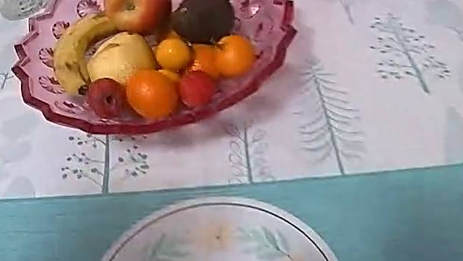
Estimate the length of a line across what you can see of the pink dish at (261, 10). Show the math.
True size ≈ 27.0 cm
Opposite edges: (17, 77), (293, 8)
Apparent size = √((293 - 17)² + (77 - 8)²) = 284 px
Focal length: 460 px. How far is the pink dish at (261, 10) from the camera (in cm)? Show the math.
Depth = focal length × true size / apparent size = 460 × 27.0 / 284 = 43.7 cm
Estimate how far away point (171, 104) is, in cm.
39.6
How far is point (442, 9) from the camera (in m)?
0.494
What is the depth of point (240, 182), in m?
0.389
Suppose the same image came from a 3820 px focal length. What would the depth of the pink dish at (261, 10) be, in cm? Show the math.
Depth = focal length × true size / apparent size = 3820 × 27.0 / 284 = 363.2 cm
